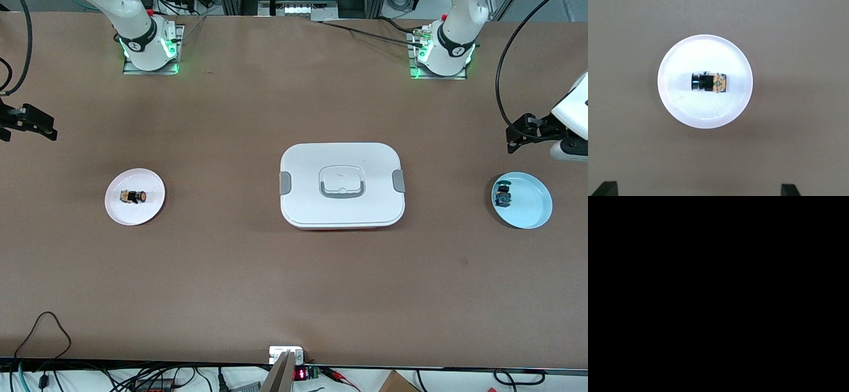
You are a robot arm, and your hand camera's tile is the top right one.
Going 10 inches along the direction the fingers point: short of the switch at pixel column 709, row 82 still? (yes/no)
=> Yes
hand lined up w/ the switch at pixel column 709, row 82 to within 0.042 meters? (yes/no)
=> Yes
